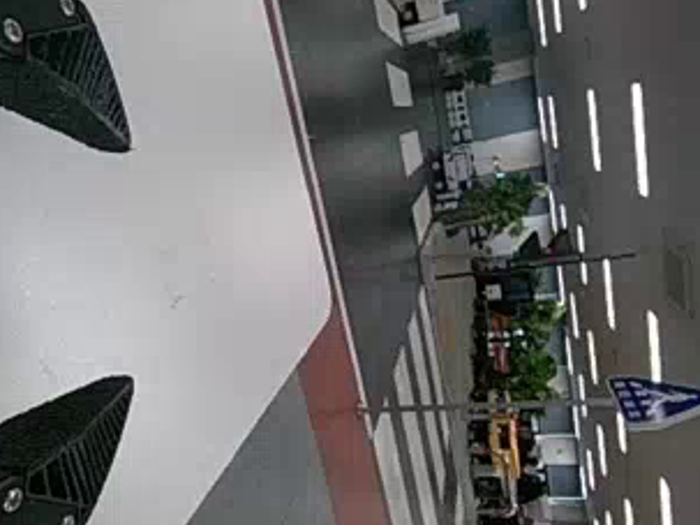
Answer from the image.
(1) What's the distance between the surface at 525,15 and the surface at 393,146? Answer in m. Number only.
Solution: 9.59
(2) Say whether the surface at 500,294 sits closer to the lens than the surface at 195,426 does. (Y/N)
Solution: N
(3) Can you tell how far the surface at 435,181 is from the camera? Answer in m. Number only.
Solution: 9.46
